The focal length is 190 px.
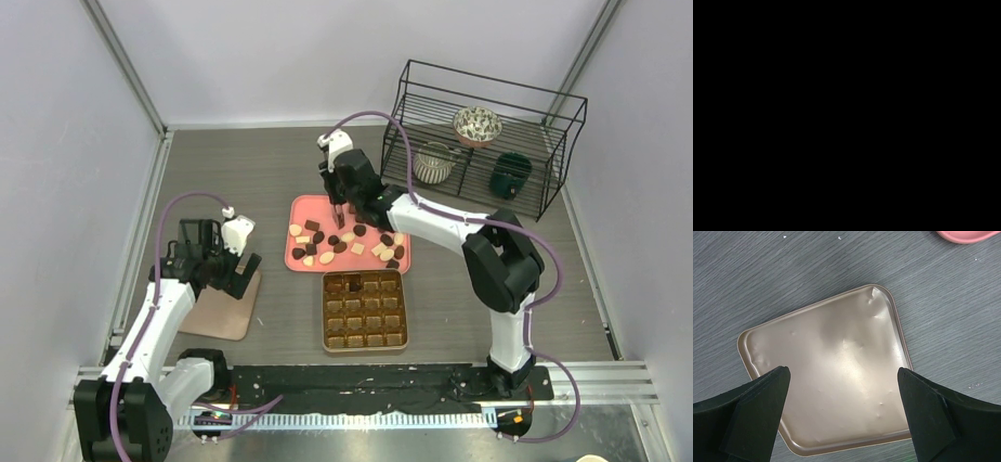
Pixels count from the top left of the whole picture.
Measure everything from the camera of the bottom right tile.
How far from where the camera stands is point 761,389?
100mm

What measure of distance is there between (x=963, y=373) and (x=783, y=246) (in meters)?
0.23

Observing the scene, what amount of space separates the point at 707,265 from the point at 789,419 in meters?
0.21

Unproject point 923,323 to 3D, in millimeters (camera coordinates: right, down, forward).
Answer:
(79, -25, 194)

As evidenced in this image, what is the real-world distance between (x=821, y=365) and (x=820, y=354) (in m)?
0.01

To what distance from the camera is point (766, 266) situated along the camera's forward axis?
0.20 metres

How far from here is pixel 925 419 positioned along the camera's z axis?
99mm

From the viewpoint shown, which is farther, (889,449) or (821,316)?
(889,449)

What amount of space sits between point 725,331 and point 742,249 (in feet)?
0.32

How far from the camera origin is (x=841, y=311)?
20.1 centimetres

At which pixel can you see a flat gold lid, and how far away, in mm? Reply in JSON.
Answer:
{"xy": [833, 361], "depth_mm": 220}

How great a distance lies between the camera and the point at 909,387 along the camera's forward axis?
0.407 feet

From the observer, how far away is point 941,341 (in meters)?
0.20

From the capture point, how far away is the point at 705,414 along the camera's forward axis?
0.06 m

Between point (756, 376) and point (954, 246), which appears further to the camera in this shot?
point (756, 376)

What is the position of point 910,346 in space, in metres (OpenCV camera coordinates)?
(0.068, -0.001, 0.203)

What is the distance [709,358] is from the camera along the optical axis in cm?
24.4

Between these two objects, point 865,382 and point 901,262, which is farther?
point 865,382
